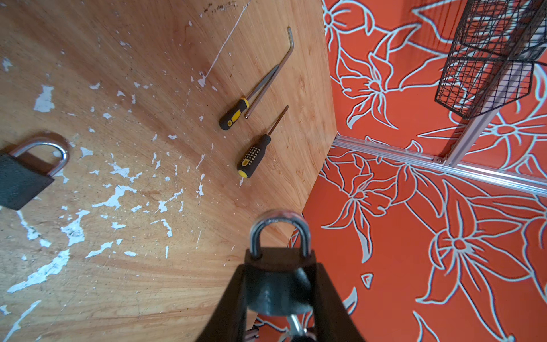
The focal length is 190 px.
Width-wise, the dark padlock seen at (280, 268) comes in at 3.1 centimetres.
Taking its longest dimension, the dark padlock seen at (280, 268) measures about 4.7 centimetres.
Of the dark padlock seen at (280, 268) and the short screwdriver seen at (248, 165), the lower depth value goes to the dark padlock.
